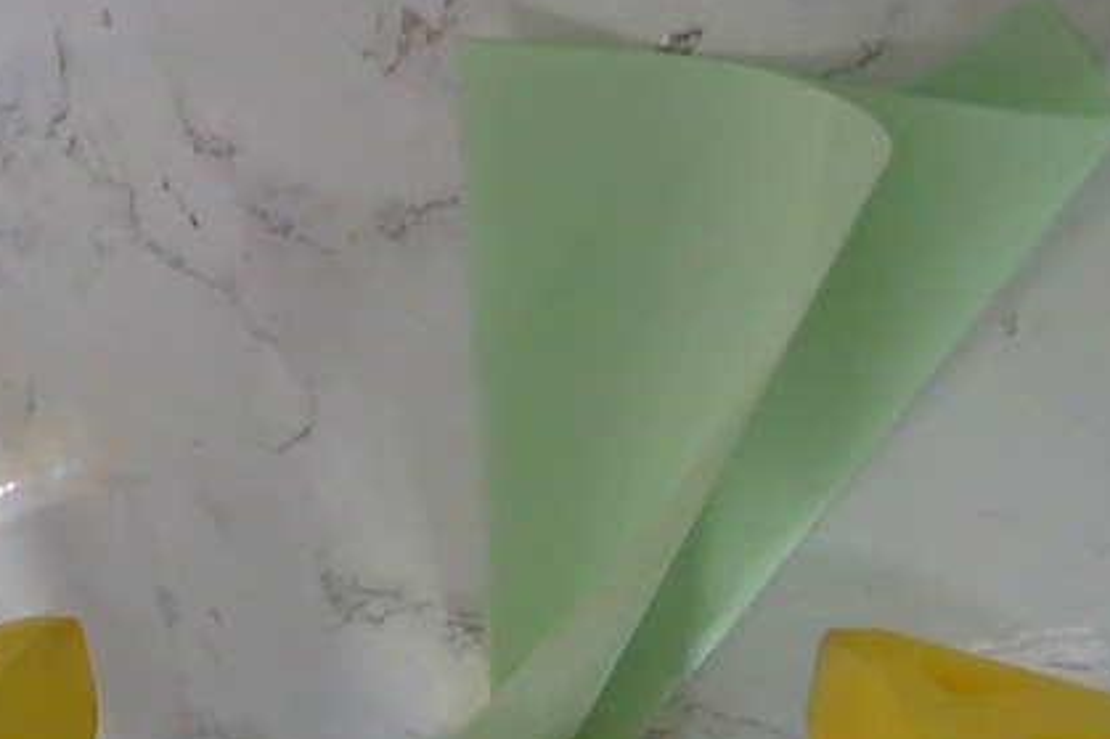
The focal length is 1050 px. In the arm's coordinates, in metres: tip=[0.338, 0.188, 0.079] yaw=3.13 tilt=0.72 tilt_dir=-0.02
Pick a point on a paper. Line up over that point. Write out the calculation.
Paper: pixel (732, 260)
Spot straight below the gripper: (785, 395)
Gap right in the picture ≈ -0.010 m
Gap up in the picture ≈ 0.017 m
Picture right, in the arm's axes = (cos(yaw), sin(yaw)) = (cos(3.13), sin(3.13)) = (-1.000, 0.012)
Picture up, in the arm's axes = (-sin(yaw), cos(yaw)) = (-0.012, -1.000)
Move = gap right · picture right + gap up · picture up = -0.010 · (-1.000, 0.012) + 0.017 · (-0.012, -1.000) = (0.010, -0.017) m
New position = tip + move = (0.338, 0.188) + (0.010, -0.017) = (0.348, 0.171) m
Length of the move = √(0.010² + (-0.017)²) = 0.01972 m
Lined up before moving (within 0.02 m)? 0.01972 < 0.02, so yes
